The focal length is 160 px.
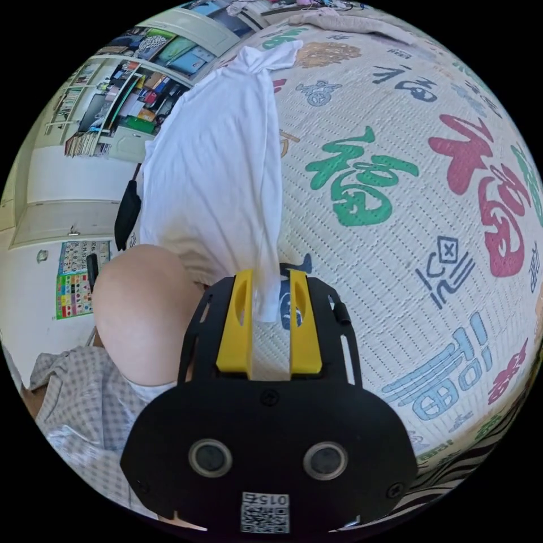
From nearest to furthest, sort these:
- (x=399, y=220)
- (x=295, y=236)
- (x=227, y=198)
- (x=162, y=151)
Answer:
(x=399, y=220), (x=295, y=236), (x=227, y=198), (x=162, y=151)

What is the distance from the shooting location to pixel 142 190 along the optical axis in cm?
43.8

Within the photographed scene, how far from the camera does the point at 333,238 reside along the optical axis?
145mm

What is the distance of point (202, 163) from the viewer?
0.769 ft

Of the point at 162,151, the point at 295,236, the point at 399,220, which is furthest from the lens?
the point at 162,151

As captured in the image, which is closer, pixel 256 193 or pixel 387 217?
pixel 387 217

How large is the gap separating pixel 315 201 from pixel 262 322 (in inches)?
6.18

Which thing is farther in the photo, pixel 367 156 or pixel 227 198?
pixel 227 198

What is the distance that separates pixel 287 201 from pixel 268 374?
9.22 inches

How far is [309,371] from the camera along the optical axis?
57mm

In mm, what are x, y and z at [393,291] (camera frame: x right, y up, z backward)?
(116, -16, -122)

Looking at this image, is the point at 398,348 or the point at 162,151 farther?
the point at 162,151

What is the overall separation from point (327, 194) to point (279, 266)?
92 mm

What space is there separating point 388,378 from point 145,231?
0.637 metres

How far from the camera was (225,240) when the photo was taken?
0.215m

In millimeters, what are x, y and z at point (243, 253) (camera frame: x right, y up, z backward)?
(-34, 26, -200)

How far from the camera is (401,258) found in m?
0.115

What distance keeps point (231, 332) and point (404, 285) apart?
152 mm

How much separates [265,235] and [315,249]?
61 mm

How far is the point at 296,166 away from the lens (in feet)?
0.503

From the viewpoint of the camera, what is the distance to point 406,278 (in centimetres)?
11.4

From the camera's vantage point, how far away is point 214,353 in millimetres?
62

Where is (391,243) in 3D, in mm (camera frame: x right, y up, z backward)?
(111, 28, -119)
